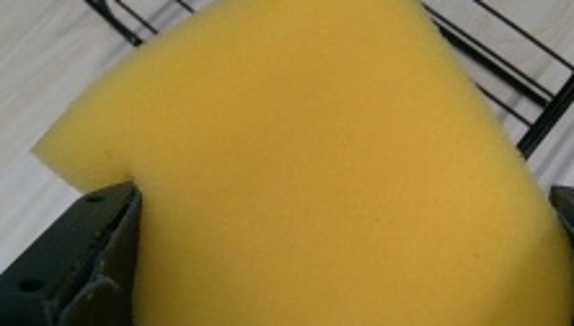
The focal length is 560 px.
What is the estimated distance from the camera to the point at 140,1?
0.968 feet

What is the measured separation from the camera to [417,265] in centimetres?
8.8

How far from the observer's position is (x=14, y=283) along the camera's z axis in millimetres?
67

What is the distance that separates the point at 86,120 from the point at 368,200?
0.176 ft

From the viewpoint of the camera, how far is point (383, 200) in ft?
0.302

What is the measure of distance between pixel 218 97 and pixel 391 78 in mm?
31

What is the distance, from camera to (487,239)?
0.293 ft

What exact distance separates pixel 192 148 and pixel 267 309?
1.19 inches

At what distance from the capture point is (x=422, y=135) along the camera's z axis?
95mm

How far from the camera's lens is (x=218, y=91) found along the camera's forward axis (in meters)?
0.100

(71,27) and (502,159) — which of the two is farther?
(71,27)

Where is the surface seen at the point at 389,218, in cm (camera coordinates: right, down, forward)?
(1.7, 0.9, 9.1)

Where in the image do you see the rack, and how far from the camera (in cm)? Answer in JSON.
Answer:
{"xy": [528, 3], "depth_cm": 29.1}

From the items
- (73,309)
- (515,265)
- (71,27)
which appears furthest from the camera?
(71,27)

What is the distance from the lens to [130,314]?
8.8 centimetres

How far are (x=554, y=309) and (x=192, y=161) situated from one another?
0.210 ft

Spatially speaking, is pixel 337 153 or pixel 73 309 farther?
pixel 337 153

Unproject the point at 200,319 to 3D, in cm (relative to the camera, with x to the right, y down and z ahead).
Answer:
(-1.4, 2.6, 9.0)

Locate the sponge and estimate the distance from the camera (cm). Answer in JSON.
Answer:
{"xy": [334, 218], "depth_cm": 9.2}
